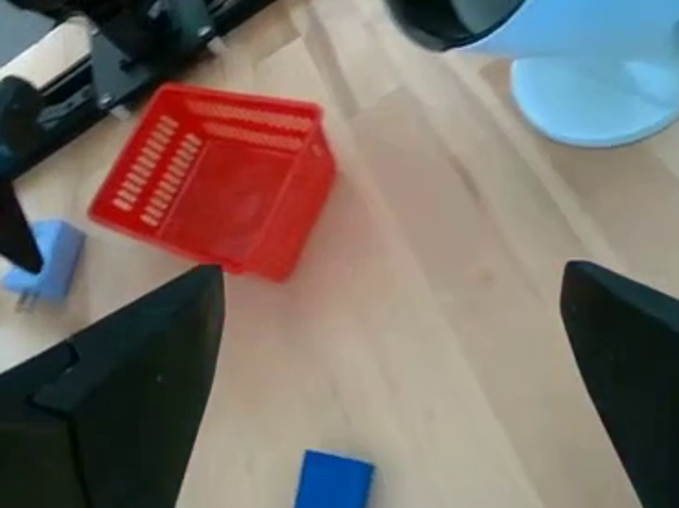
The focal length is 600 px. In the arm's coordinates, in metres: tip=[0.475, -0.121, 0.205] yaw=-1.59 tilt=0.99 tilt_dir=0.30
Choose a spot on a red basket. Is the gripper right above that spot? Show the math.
Red basket: at (212, 192)
Spot straight below the gripper: (568, 452)
Gap right in the picture ≈ -0.218 m
Gap up in the picture ≈ 0.193 m
Picture right, in the arm's axes = (cos(yaw), sin(yaw)) = (cos(-1.59), sin(-1.59)) = (-0.019, -1.000)
Picture up, in the arm's axes = (-sin(yaw), cos(yaw)) = (1.000, -0.019)
Move = gap right · picture right + gap up · picture up = -0.218 · (-0.019, -1.000) + 0.193 · (1.000, -0.019) = (0.197, 0.214) m
Target = tip + move = (0.475, -0.121) + (0.197, 0.214) = (0.672, 0.093) m
Distance to move = √(0.197² + 0.214²) = 0.291 m
Lined up (within 0.02 m)? 0.291 ≥ 0.02, so no
